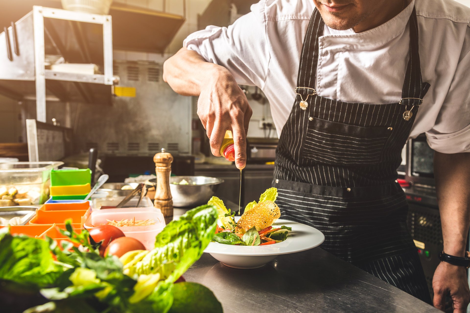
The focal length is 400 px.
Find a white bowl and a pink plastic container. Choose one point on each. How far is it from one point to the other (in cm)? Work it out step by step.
White bowl: at (267, 251), depth: about 75.5 cm
Pink plastic container: at (129, 215), depth: about 98.9 cm
Difference in the image plane: about 31.9 cm
Depth difference = 98.9 - 75.5 = 23.4 cm
Distance = sqrt(difference in the image plane^2 + depth difference^2) = sqrt(31.9^2 + 23.4^2) = 39.6 cm
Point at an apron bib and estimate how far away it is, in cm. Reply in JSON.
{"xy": [350, 168], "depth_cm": 119.5}
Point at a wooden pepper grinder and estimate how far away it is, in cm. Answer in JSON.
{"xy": [163, 184], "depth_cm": 121.1}
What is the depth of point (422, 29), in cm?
112.5
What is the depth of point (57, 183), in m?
1.19
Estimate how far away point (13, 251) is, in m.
0.47
